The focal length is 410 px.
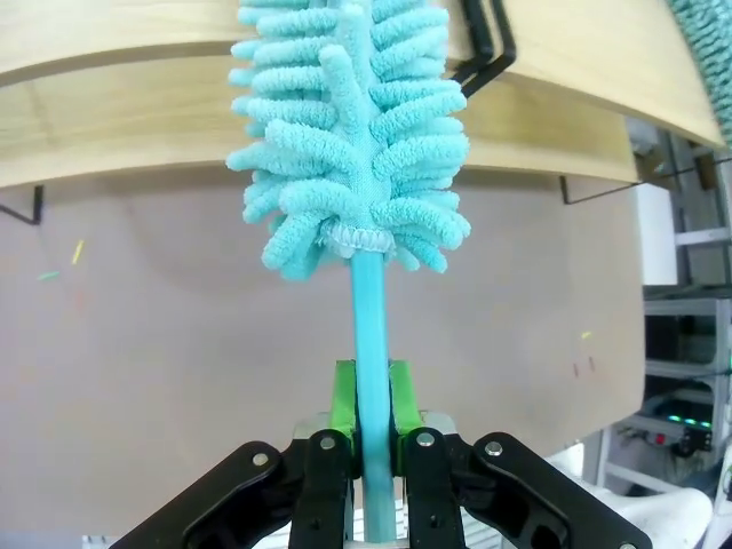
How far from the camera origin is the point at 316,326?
1.696 ft

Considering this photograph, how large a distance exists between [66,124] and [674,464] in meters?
3.029

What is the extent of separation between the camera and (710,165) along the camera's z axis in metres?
2.336

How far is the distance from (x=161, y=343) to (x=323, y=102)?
435mm

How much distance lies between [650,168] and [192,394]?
2.610 m

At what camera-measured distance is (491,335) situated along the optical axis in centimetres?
59.6

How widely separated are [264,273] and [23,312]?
33.1 cm

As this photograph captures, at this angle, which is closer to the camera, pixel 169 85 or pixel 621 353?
pixel 169 85

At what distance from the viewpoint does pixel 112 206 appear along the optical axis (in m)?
0.441

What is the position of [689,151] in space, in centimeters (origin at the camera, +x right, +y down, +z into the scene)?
(234.1, -93.9, 225.9)

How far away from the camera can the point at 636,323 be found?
70.9cm

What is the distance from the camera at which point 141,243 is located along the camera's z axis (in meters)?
0.452

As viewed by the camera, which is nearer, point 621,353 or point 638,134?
point 621,353

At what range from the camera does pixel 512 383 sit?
607mm

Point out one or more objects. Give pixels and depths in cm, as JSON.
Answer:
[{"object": "shelves", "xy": [138, 127], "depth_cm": 31.3}, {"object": "duster", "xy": [349, 150], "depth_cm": 10.7}]

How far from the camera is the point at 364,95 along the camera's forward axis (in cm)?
11.2

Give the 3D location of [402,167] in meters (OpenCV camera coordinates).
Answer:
(0.010, -0.033, 0.117)

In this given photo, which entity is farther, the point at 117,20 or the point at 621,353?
the point at 621,353
